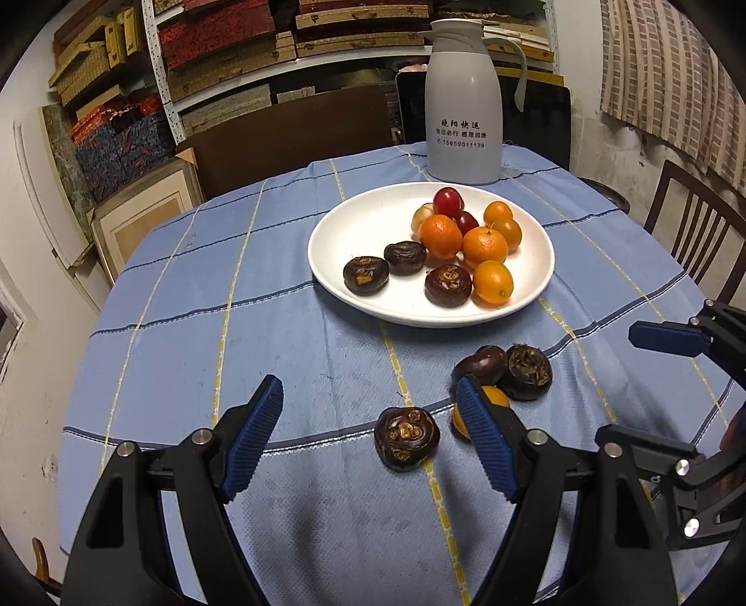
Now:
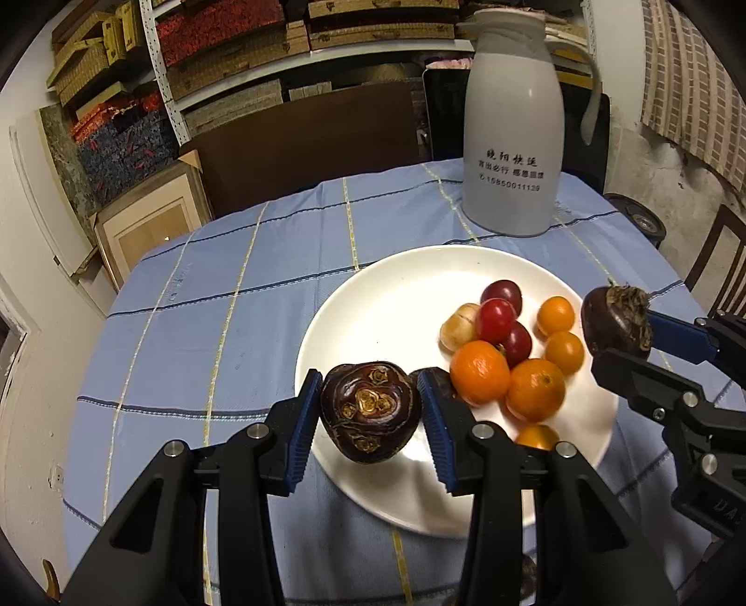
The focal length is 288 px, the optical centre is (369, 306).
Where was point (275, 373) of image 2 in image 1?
[287, 271]
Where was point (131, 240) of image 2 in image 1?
[127, 233]
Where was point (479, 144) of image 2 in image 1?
[435, 117]
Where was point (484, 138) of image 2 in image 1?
[439, 113]
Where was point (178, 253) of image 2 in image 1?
[188, 220]
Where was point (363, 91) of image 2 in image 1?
[343, 94]
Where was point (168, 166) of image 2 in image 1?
[164, 164]
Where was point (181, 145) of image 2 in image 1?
[177, 143]
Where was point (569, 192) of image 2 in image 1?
[518, 157]
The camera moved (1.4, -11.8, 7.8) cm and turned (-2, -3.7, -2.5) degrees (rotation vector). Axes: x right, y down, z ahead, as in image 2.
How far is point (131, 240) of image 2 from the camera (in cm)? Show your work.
Match in image 1: (127, 233)
Lens distortion: too large to triangulate
Estimated depth ≈ 88.9 cm
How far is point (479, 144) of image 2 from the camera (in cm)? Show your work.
Match in image 1: (435, 117)
Lens distortion: too large to triangulate
Estimated depth ≈ 28.5 cm
